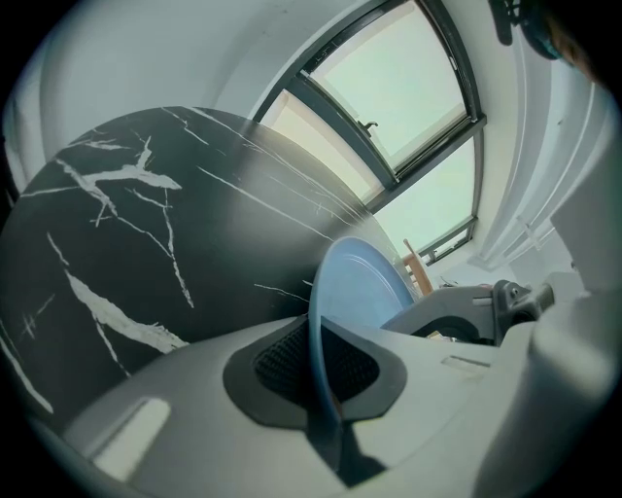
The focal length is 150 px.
Q: As seen in the photo, which lies farther from the camera: the spot at pixel (398, 146) or the spot at pixel (441, 193)?
A: The spot at pixel (441, 193)
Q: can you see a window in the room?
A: yes, there are windows
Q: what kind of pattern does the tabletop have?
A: marble-like white veins
Q: Is the plate at (359, 287) nearer the camera than the spot at pixel (299, 267) is?
A: No
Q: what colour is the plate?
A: light blue
Q: What is the true 3D distance from the plate at (359, 287) to the spot at pixel (363, 318)? In m, please.
A: About 0.037 meters
